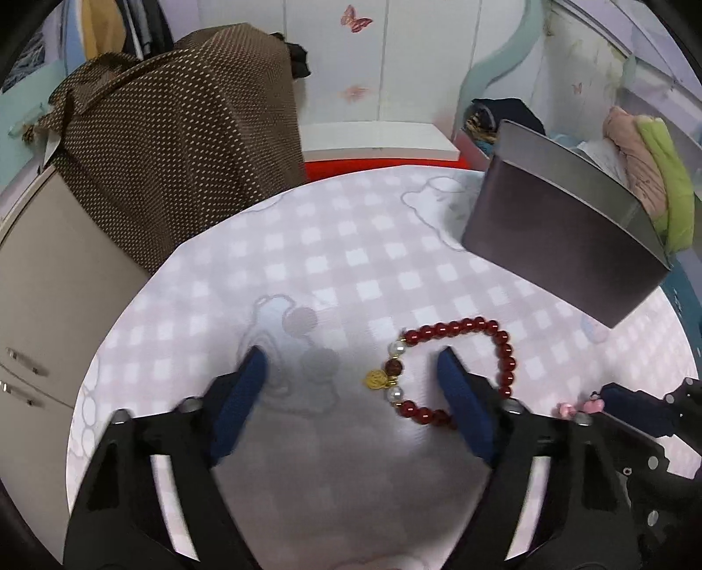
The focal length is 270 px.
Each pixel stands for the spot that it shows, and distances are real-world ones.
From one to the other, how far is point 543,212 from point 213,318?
189mm

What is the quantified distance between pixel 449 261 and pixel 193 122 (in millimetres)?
423

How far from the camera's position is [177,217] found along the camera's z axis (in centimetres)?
47.4

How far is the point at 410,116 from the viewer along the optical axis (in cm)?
105.5

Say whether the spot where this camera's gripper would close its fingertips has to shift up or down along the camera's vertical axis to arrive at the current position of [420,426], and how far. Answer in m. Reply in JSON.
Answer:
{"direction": "down", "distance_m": 0.029}

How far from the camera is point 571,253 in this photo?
4.62 inches

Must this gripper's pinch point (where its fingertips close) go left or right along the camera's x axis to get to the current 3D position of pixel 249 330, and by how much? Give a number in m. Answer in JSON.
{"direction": "left", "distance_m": 0.052}

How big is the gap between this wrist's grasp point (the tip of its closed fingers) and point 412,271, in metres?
0.059

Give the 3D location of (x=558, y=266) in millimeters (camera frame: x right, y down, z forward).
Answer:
(126, -9, 128)

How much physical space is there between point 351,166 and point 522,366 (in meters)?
0.917

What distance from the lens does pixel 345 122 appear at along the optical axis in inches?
41.07

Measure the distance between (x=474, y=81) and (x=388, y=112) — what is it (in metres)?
0.442

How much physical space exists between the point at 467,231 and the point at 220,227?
16.8 centimetres

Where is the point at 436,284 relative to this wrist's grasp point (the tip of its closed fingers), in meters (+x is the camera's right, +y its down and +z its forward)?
(0.049, -0.033, 0.017)

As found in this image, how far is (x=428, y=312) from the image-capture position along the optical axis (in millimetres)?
138

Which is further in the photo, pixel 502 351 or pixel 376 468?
pixel 502 351

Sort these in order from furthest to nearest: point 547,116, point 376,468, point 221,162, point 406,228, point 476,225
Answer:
point 547,116 → point 221,162 → point 406,228 → point 476,225 → point 376,468

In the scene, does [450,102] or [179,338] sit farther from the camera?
[450,102]

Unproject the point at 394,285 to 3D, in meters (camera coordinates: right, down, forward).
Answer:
(0.024, 0.002, 0.148)

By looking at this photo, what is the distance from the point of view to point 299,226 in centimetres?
17.4

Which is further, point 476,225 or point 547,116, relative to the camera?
point 547,116

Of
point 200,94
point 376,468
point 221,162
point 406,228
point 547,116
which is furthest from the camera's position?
point 547,116

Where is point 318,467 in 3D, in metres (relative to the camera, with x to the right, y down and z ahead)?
(-0.014, 0.077, 0.093)

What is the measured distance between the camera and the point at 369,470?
0.092 meters

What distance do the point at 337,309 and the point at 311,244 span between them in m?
0.049

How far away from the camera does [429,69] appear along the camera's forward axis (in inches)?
33.86

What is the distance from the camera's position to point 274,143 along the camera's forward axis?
58.6 centimetres
